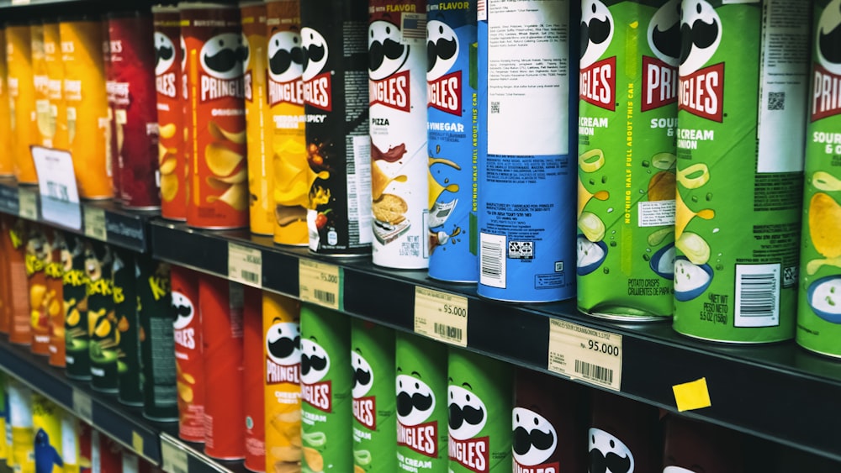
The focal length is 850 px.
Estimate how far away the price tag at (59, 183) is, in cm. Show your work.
Endpoints: (51, 148), (63, 226)
Physical span ≈ 18.3 cm
Span in the image = √((63 − 51)² + (226 − 148)²) = 79 px
Depth = focal length × physical span / span in the image = 850 × 18.3 / 79 = 196.9 cm
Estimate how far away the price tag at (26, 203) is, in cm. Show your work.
Endpoints: (28, 187), (29, 219)
Physical span ≈ 7.9 cm
Span in the image = √((29 − 28)² + (219 − 187)²) = 32 px
Depth = focal length × physical span / span in the image = 850 × 7.9 / 32 = 209.8 cm
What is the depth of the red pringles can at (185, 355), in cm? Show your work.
Endpoints: (183, 268), (193, 442)
Physical span ≈ 33.7 cm
Span in the image = √((193 − 183)² + (442 − 268)²) = 174 px
Depth = focal length × physical span / span in the image = 850 × 33.7 / 174 = 164.6 cm
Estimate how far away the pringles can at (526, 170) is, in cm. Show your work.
Endpoints: (526, 0), (526, 302)
Physical span ≈ 32.7 cm
Span in the image = 302 − 0 = 302 px
Depth = focal length × physical span / span in the image = 850 × 32.7 / 302 = 92.0 cm
